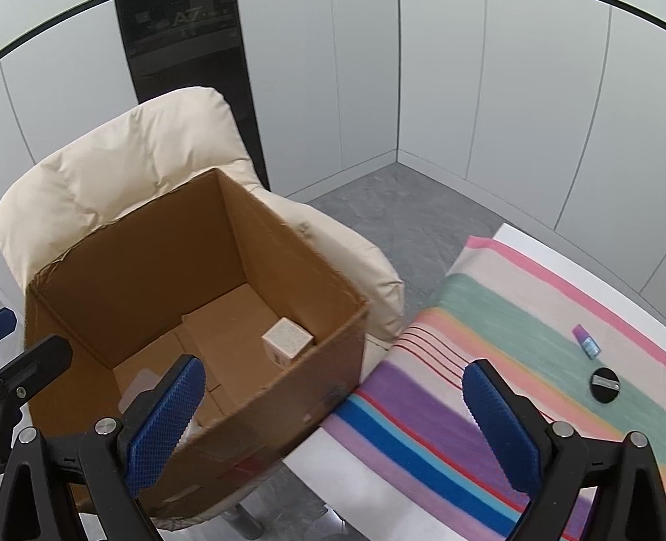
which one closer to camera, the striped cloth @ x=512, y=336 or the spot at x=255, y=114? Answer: The striped cloth @ x=512, y=336, by the look of it.
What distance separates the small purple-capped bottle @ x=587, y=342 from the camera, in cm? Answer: 33.8 cm from the camera.
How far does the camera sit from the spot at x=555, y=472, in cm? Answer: Looks like 4.7 cm.
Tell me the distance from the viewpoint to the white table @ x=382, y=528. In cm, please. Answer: It's about 23.9 cm away.
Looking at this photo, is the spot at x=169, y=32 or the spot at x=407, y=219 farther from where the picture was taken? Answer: The spot at x=407, y=219, by depth.
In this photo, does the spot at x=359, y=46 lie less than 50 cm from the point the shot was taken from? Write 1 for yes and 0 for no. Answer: 0
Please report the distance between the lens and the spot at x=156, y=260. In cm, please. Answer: Roughly 37.6 cm from the viewpoint.
